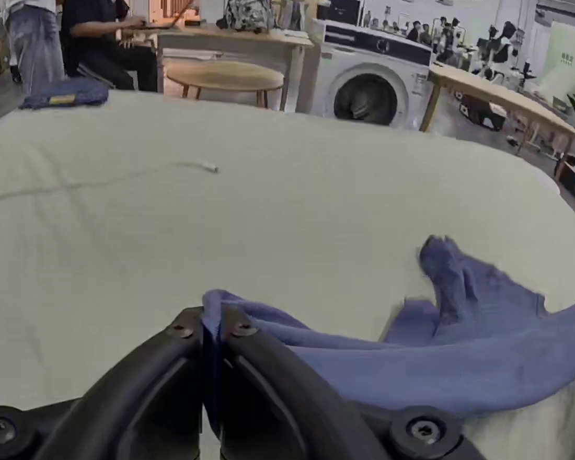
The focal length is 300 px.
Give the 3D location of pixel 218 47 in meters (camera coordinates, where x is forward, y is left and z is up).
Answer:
(1.306, 0.315, 0.939)

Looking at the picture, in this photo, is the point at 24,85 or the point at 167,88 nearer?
the point at 24,85

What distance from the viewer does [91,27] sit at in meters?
0.973

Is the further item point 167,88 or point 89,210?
point 167,88

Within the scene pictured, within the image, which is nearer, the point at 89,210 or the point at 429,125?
the point at 89,210

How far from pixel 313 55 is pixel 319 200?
1.086 meters

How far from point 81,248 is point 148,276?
0.111 metres

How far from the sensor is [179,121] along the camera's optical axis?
70.6 cm

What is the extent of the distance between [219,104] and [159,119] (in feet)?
0.747

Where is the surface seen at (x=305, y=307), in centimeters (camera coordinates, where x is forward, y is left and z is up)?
(39.1, -2.6, -10.1)

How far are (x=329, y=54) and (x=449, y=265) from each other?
1.170 m

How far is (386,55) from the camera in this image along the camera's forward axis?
1.253 meters

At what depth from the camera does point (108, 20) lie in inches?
42.70

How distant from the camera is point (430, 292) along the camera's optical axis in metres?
0.452

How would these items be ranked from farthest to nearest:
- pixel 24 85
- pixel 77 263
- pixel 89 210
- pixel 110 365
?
pixel 24 85 > pixel 89 210 > pixel 77 263 > pixel 110 365

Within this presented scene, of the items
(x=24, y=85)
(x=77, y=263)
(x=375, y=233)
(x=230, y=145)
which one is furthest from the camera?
(x=24, y=85)

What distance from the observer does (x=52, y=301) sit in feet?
0.914

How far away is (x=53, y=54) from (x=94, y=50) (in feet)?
1.084

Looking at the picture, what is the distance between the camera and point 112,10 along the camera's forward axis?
43.84 inches

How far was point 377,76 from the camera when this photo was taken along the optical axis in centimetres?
135.0

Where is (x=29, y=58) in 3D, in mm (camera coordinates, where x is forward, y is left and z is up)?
(748, 1041, 696)

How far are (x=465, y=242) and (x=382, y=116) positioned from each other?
1161 mm

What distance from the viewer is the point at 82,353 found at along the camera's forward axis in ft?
0.834
